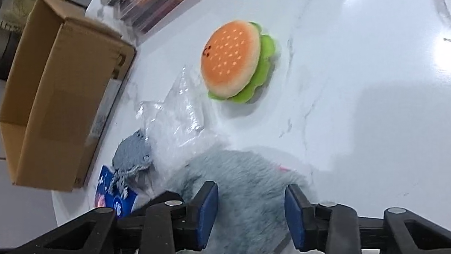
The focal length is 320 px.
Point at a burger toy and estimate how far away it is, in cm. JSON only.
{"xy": [235, 57], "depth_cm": 22.3}
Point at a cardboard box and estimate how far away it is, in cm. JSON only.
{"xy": [71, 63], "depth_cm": 28.2}
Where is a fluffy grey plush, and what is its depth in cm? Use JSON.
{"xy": [249, 229], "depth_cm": 13.2}
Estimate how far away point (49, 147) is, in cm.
30.1
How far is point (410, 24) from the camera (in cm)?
18.9
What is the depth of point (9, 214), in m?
1.260
